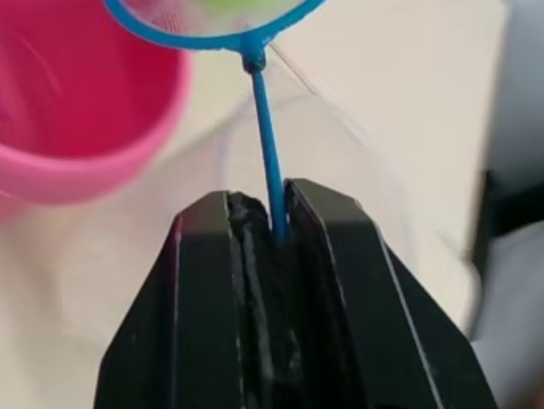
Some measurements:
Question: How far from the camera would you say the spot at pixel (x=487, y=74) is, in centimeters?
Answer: about 60.4 centimeters

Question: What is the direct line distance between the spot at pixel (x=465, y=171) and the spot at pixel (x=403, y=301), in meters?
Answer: about 0.476 meters

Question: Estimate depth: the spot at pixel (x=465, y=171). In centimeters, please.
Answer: about 52.1 centimeters

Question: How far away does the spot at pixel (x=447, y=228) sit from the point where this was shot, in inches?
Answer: about 18.4 inches

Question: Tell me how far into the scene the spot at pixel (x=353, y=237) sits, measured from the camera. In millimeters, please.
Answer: about 73 millimeters

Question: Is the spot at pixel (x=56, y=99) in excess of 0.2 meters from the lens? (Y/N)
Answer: Y

